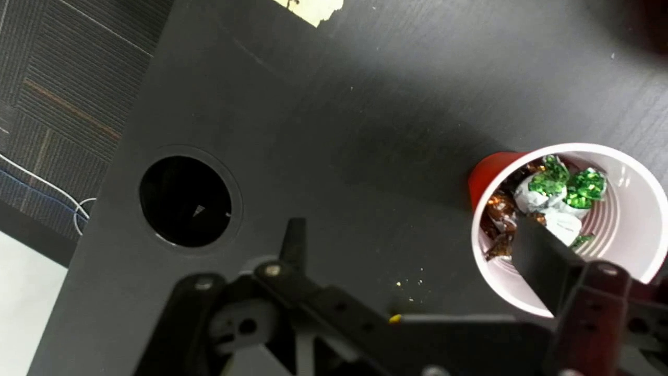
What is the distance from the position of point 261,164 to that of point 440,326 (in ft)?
0.67

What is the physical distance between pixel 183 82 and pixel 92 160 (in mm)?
1009

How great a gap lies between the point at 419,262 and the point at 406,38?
0.520 ft

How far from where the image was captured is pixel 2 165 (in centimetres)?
110.5

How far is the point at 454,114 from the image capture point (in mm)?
253

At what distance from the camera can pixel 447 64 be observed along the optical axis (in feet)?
0.80

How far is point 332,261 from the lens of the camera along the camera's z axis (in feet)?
0.96

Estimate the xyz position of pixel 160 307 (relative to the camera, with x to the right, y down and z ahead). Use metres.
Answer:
(-0.147, 0.099, 0.319)

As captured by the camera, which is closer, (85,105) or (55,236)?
(85,105)

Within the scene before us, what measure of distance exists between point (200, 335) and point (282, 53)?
204 mm

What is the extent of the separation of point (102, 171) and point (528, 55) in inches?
45.86

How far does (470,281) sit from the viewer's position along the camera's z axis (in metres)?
0.29

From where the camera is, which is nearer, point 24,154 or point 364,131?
point 364,131

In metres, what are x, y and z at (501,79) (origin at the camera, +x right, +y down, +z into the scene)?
(0.104, -0.070, 0.243)

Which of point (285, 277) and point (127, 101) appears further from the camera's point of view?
point (127, 101)

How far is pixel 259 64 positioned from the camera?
0.835ft

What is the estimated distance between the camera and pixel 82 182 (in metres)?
1.10

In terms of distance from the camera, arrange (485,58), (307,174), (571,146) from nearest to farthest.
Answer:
(571,146) → (485,58) → (307,174)

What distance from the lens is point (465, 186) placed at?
0.27 meters

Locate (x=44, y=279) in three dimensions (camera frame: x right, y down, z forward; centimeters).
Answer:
(-78.2, 24.1, 102.4)

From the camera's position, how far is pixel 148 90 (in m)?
0.26

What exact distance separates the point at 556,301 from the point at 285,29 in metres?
0.21

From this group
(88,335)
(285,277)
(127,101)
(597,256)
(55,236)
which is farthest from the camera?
(55,236)
